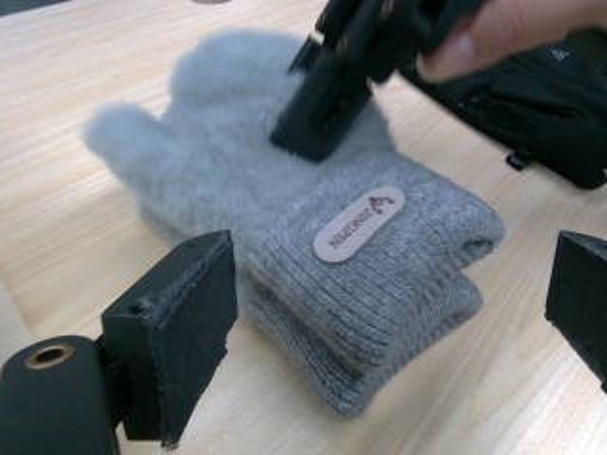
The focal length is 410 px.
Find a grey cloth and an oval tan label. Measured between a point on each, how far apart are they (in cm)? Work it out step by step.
Grey cloth: pixel (355, 313), depth ≈ 12.9 cm
Oval tan label: pixel (344, 236), depth ≈ 13.9 cm
Offset in the image plane ≈ 2.4 cm
Depth offset = 13.9 - 12.9 = 1.0 cm
Distance = √(offset in the image plane² + depth offset²) = √(2.4² + 1.0²) = 2.6 cm
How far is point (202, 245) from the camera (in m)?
0.089
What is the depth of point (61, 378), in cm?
5.6
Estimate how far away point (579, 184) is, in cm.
26.0
